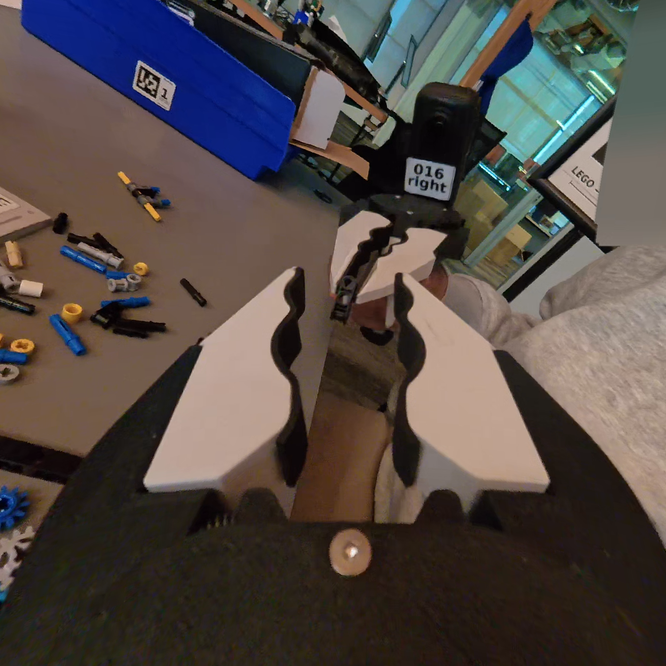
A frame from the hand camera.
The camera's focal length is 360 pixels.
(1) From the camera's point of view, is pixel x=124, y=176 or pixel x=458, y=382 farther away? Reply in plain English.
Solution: As for pixel x=458, y=382 and pixel x=124, y=176, the farther away is pixel x=124, y=176.
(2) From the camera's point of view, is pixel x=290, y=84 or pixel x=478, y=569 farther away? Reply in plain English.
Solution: As for pixel x=478, y=569 and pixel x=290, y=84, the farther away is pixel x=290, y=84.
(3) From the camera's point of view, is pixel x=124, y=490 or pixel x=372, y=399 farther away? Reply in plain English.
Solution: As for pixel x=372, y=399 and pixel x=124, y=490, the farther away is pixel x=372, y=399.
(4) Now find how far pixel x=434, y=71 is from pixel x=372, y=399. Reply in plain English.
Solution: The segment joining pixel x=372, y=399 and pixel x=434, y=71 has a length of 4924 millimeters.
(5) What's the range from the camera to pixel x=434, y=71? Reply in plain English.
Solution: The camera's distance to pixel x=434, y=71 comes out to 4416 millimeters.
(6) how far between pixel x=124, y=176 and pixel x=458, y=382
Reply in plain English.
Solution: A straight line from pixel x=124, y=176 to pixel x=458, y=382 would be 311 millimeters long.
